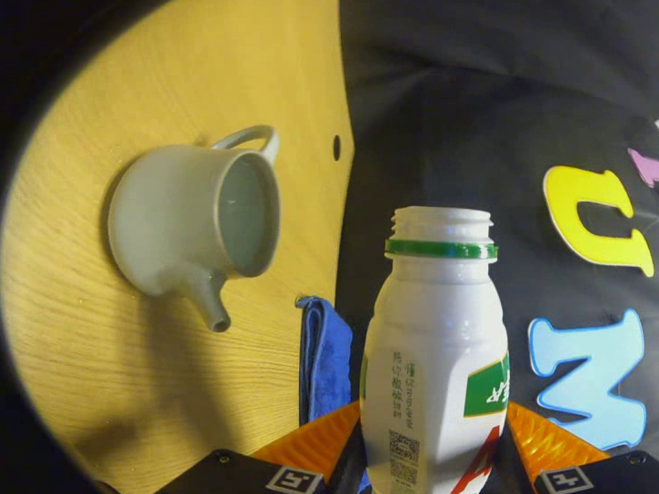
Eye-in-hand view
Would the spot at pixel (374,144) be farther from the viewpoint than the spot at pixel (611,366)?
Yes

Checking: how far is the spot at pixel (557,379) from my camera right now in mm? Leave out the unit.
321

The spot at pixel (559,154) vs the spot at pixel (604,216): is the first one nearer the camera?
No

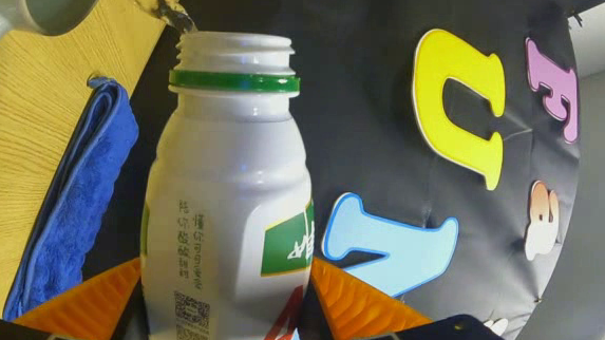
Checking: how far is the spot at pixel (390,144) from my camera right now in mm? Leave out the unit.
543

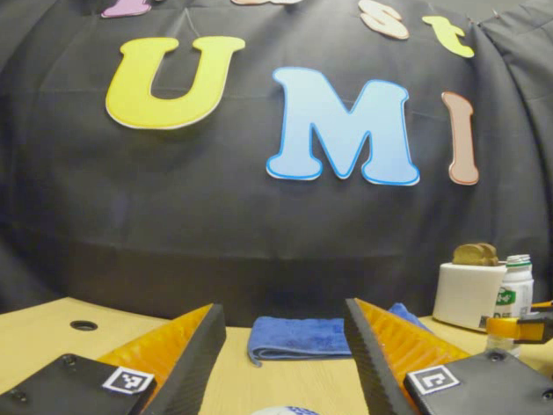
Checking: how far is the spot at pixel (208,302) from my camera right now in mm? Leave out the unit.
562

